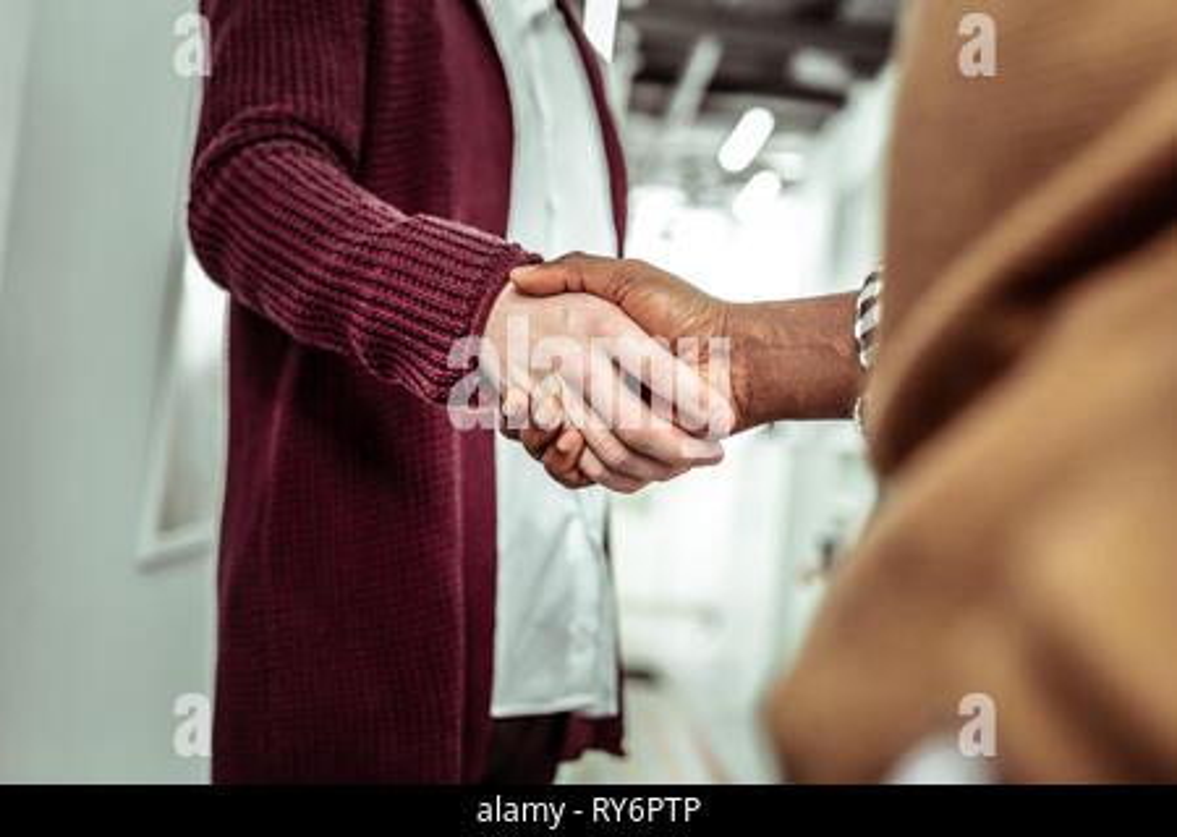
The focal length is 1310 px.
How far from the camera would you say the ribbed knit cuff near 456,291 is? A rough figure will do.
72 centimetres.
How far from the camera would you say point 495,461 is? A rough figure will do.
86 centimetres.
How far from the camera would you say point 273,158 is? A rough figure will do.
77 centimetres.
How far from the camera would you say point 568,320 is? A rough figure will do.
73 centimetres.
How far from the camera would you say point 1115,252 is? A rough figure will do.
41 centimetres.
